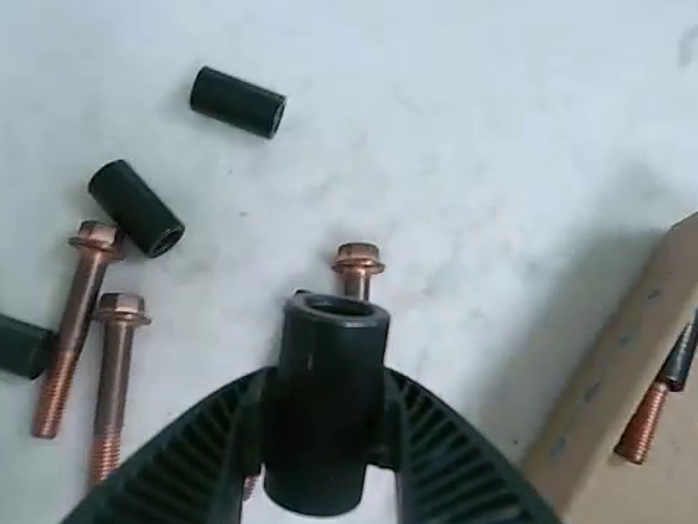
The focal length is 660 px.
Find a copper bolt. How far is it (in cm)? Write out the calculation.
Location: (359, 272)
Edge pixels: (335, 262), (374, 275)
Size in pixels = √((374 − 335)² + (275 − 262)²) = 41 px
Actual size ≈ 1.5 cm
Distance from the camera = focal length × actual size / size in pixels = 660 × 1.5 / 41 = 24.1 cm
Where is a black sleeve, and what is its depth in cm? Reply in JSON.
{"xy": [327, 407], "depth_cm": 11.8}
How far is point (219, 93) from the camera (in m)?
0.251
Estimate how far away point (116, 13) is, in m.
0.268
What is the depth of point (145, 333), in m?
0.242
